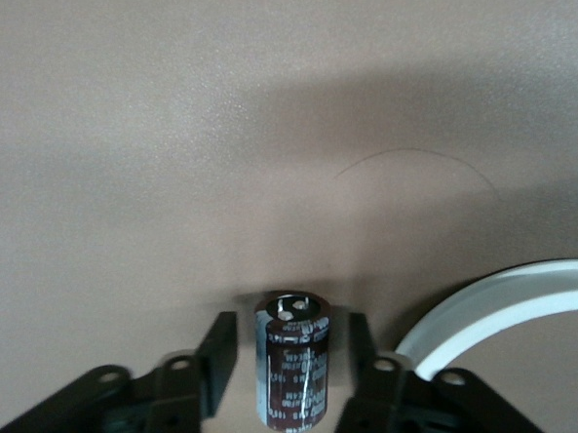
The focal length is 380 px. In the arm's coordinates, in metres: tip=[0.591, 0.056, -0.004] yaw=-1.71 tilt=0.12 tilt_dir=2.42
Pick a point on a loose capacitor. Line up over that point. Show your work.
Loose capacitor: pixel (293, 360)
Going straight down, the gripper lands at: (291, 346)
Gap right in the picture ≈ 0.005 m
Gap up in the picture ≈ 0.010 m (measured in the arm's xy plane; from this camera angle, the point appears below the landing spot)
Picture right, in the arm's axes = (cos(yaw), sin(yaw)) = (cos(-1.71), sin(-1.71)) = (-0.139, -0.990)
Picture up, in the arm's axes = (-sin(yaw), cos(yaw)) = (0.990, -0.139)
Move = gap right * picture right + gap up * picture up = 0.005 * (-0.139, -0.990) + 0.010 * (0.990, -0.139) = (0.009, -0.006) m
Target = tip + move = (0.591, 0.056) + (0.009, -0.006) = (0.600, 0.050) m
Length of the move = sqrt(0.009^2 + (-0.006)^2) = 0.011 m
Lined up already (within 0.02 m)? 0.011 < 0.02, so yes
